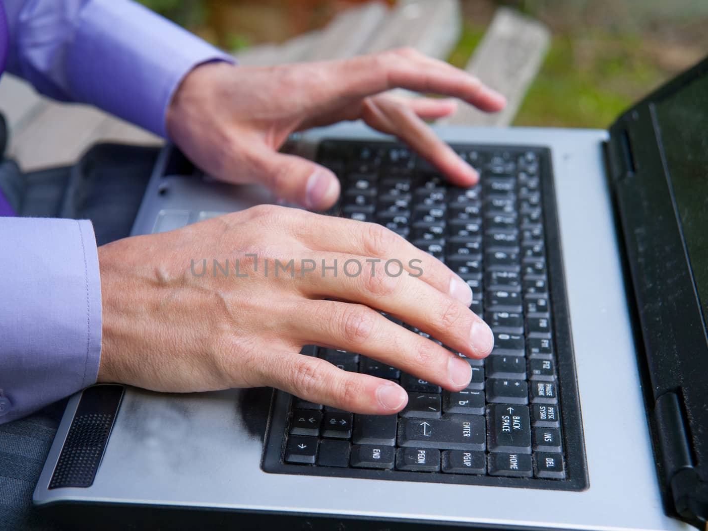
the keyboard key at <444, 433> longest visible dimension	4.4 cm.
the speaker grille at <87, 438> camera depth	52.1 cm.
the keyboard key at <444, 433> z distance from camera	51.5 cm.
